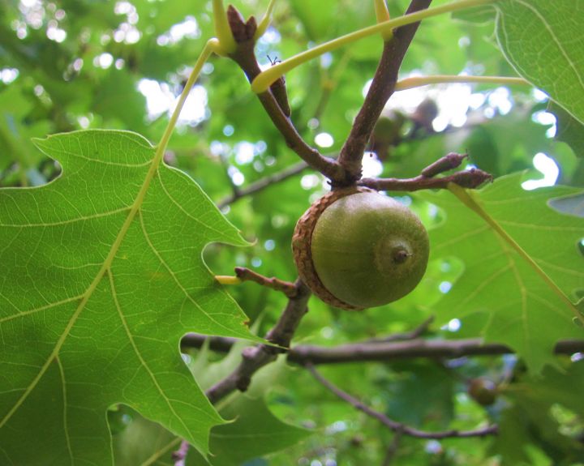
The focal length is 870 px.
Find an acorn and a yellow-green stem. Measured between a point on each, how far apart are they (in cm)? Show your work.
Acorn: pixel (360, 249), depth ≈ 14.5 cm
Yellow-green stem: pixel (457, 79), depth ≈ 15.6 cm
Offset across the image ≈ 3.5 cm
Depth offset = 15.6 − 14.5 = 1.1 cm
Distance = √(offset across the image² + depth offset²) = √(3.5² + 1.1²) = 3.7 cm
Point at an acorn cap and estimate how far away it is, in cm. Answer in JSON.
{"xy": [307, 250], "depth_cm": 15.3}
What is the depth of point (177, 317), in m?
0.16
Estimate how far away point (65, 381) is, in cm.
15.6
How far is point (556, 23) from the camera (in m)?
0.14
